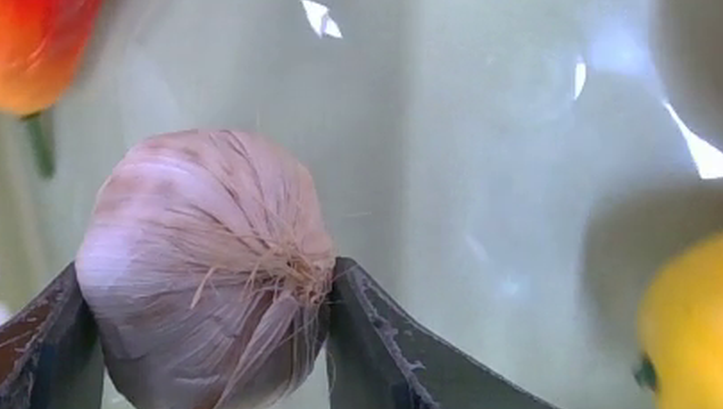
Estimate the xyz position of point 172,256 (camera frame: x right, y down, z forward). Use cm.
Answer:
(-3.1, 0.8, 12.2)

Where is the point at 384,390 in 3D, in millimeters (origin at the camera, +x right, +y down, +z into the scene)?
(2, 22, 93)

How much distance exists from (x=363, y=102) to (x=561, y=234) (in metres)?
0.056

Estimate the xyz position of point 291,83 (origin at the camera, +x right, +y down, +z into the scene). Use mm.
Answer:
(-18, -30, 190)

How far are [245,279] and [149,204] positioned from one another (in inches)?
0.80

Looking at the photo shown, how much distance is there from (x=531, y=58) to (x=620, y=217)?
0.138ft

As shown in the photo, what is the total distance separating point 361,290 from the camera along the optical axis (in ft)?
0.406

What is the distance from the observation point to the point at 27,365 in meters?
0.087

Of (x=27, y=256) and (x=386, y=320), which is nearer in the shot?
(x=386, y=320)

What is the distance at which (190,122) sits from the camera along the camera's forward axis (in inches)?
7.66

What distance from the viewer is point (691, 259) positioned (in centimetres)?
16.2

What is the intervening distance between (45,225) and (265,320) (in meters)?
0.108

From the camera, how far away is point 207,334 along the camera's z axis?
0.124 metres

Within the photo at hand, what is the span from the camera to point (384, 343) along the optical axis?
10.1 cm

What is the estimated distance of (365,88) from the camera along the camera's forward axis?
18.9 cm

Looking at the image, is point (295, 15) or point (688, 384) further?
point (295, 15)

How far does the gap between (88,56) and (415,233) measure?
9.6 cm

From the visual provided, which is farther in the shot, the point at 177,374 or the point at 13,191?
the point at 13,191

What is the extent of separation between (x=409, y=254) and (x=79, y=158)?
9.1cm

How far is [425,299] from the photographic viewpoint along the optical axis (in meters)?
0.198

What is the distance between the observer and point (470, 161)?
0.190 m

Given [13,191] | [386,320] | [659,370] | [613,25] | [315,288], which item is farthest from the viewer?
[13,191]

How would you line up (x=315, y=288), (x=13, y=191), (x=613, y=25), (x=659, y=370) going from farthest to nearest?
1. (x=13, y=191)
2. (x=613, y=25)
3. (x=659, y=370)
4. (x=315, y=288)
